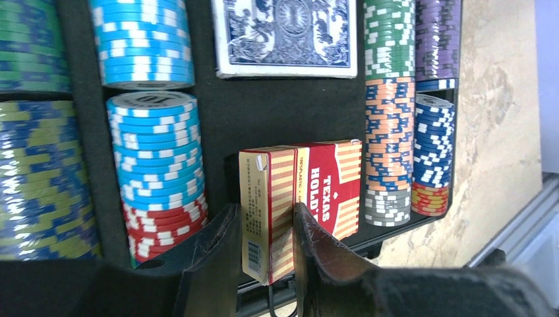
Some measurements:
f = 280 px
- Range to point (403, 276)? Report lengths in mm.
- 32 millimeters from the camera.
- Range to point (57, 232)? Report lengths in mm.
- 114 millimeters from the camera.
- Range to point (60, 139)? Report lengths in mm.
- 113 millimeters from the camera.
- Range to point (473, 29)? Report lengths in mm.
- 326 millimeters from the camera.
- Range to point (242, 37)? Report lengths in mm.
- 144 millimeters from the camera.
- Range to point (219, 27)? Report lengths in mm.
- 138 millimeters from the camera.
